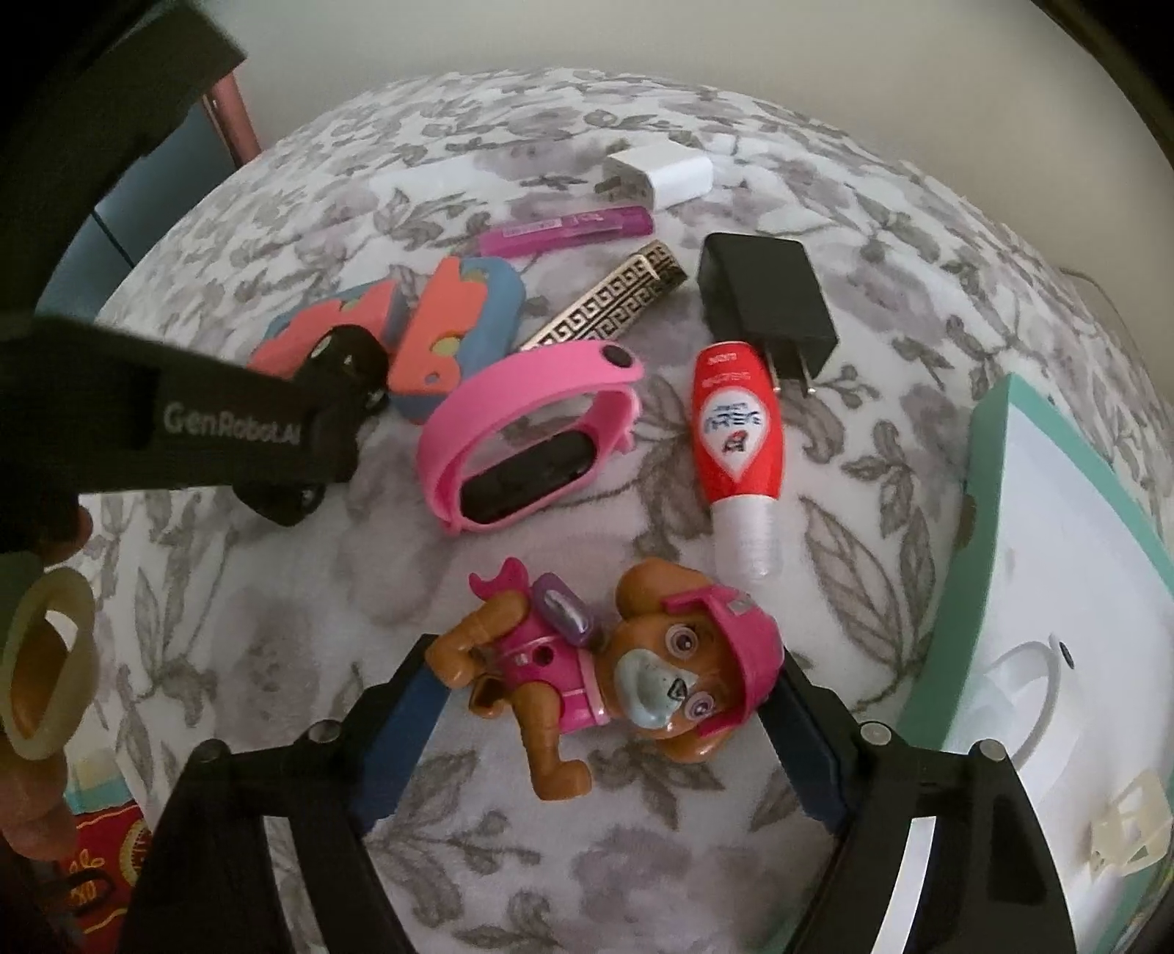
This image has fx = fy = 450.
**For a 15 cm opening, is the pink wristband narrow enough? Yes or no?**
Yes

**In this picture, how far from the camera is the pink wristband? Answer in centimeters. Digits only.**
10

